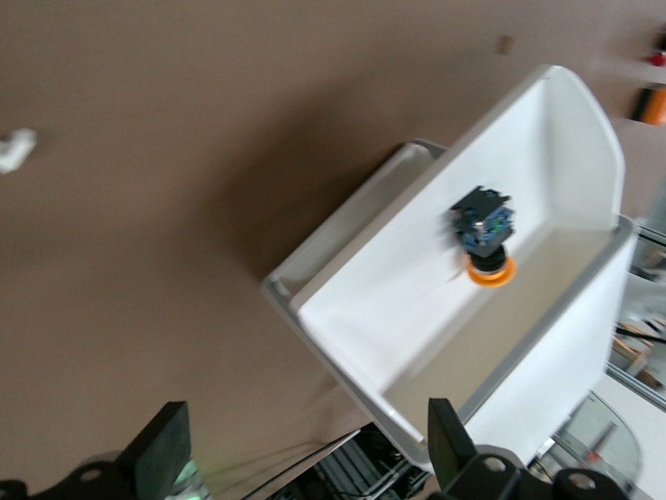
Q1. Find a button and give the pixel.
A1. (484,232)

